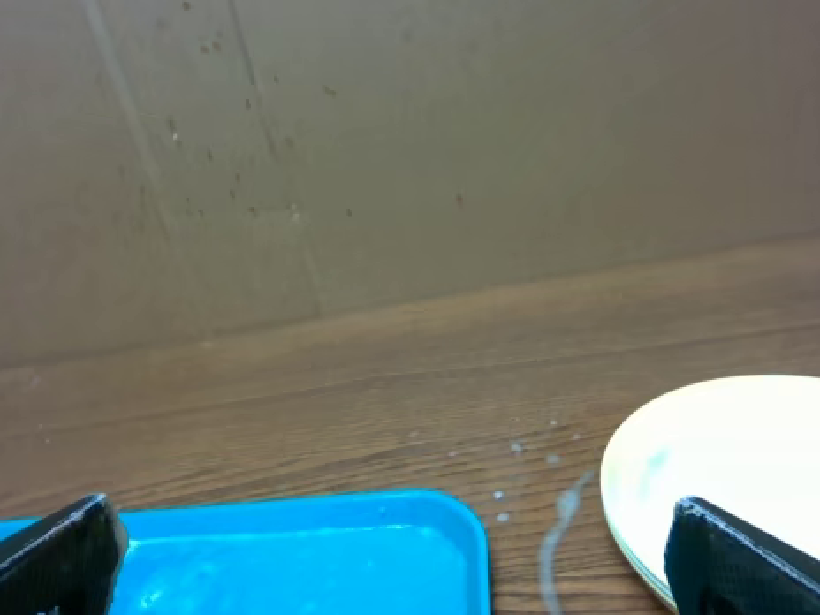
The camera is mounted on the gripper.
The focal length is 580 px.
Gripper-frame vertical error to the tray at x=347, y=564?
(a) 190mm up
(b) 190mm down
(b)
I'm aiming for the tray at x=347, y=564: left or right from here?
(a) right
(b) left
(b)
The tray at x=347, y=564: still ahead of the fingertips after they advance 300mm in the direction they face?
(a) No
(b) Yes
(a)
